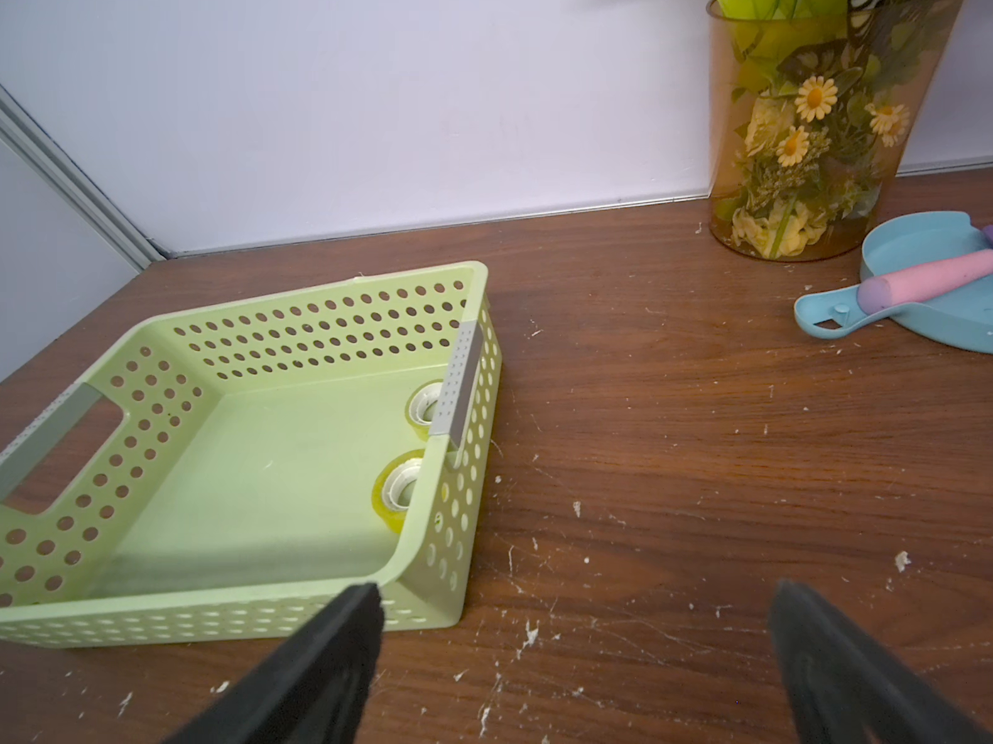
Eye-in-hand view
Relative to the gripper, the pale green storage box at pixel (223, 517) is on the left.
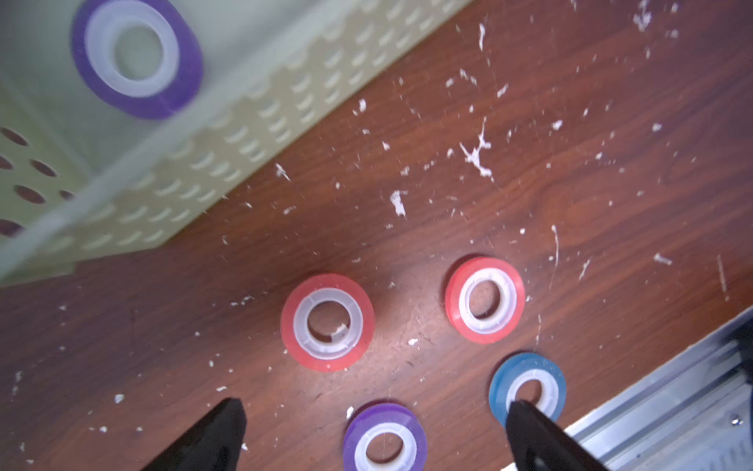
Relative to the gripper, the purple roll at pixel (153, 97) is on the left.
